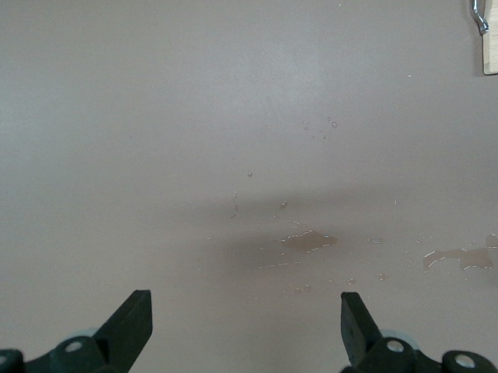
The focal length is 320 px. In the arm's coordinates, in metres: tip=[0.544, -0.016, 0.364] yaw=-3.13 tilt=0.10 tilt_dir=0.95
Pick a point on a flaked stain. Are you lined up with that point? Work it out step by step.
Flaked stain: pixel (310, 240)
Going straight down, the gripper lands at: (275, 177)
Gap right in the image: about 0.059 m
Gap up in the image: about -0.108 m
Image right, in the arm's axes = (cos(yaw), sin(yaw)) = (cos(-3.13), sin(-3.13)) = (-1.000, -0.012)
Image up, in the arm's axes = (-sin(yaw), cos(yaw)) = (0.012, -1.000)
Move = gap right * image right + gap up * image up = 0.059 * (-1.000, -0.012) + (-0.108) * (0.012, -1.000) = (-0.060, 0.107) m
Goal = tip + move = (0.544, -0.016) + (-0.060, 0.107) = (0.484, 0.091) m
Length of the move = sqrt((-0.060)^2 + 0.107^2) = 0.123 m
Lined up (within 0.02 m)? 0.123 >= 0.02, so no
